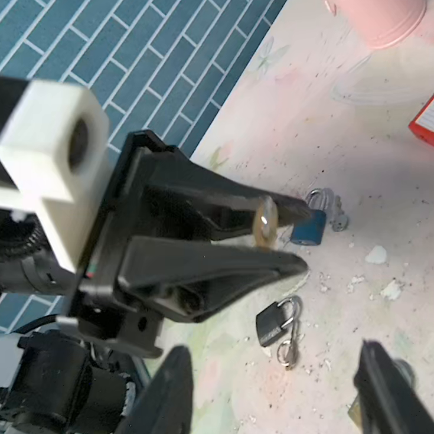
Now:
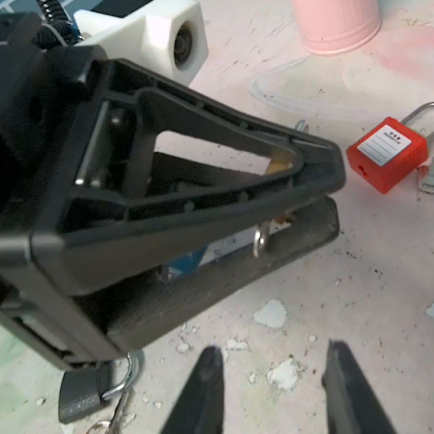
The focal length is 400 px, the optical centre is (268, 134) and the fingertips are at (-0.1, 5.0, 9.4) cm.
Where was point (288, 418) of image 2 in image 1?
[398, 316]
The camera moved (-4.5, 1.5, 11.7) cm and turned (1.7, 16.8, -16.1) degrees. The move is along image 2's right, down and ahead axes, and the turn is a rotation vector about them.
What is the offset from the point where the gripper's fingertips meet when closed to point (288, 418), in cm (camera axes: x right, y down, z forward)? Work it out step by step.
In image 1: (398, 316)
Lens distortion: small
Without the rotation = (398, 316) rotated by (-1.7, -16.8, 16.1) degrees = (224, 337)
Parallax in y = 337 - 418 = -81 px
Pixels from centre = 337 - 134 = 203 px
Depth = (focal length * move down - pixels from centre * move ahead) / parallax = (400 * 1.5 - 203 * 11.7) / (-81) = (600 - 2375.1) / (-81) = -1775.1 / (-81) = 21.9 cm
Right of the camera ≈ 1.1 cm
Down from the camera ≈ 14.5 cm
Offset = (right, down, depth) - fingertips = (1.1, 14.5, 21.9) - (-0.1, 5.0, 9.4) = (1.2, 9.5, 12.5) cm
Between the fingers? no
